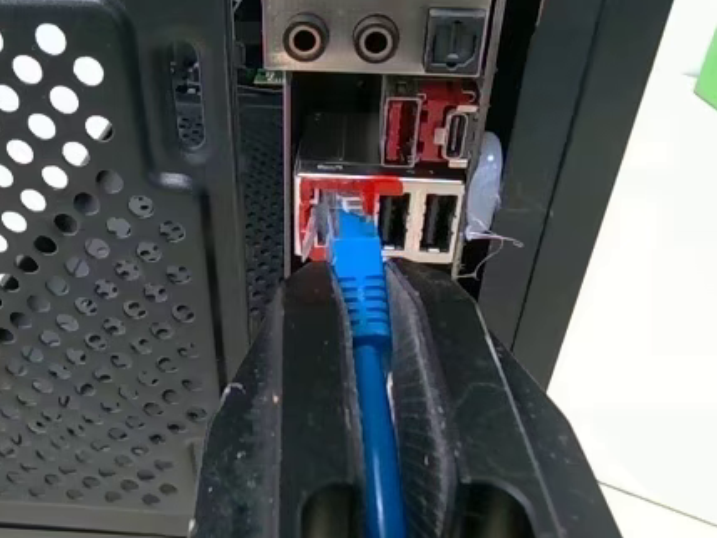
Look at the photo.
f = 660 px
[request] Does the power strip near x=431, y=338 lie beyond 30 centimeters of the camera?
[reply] I'd need a view that shows the power strip, and this one doesn't.
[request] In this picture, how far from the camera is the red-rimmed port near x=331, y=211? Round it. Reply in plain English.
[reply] The distance between the lens and the red-rimmed port near x=331, y=211 is 13 centimeters.
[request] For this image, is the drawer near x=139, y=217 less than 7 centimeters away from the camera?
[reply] I don't see the drawer anywhere in the frame.
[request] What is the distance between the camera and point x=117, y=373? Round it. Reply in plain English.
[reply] Seen from the camera, point x=117, y=373 lies at a depth of 15 centimeters.
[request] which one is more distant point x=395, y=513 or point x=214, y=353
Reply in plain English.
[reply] When point x=395, y=513 and point x=214, y=353 are compared by camera distance, the farther is point x=214, y=353.
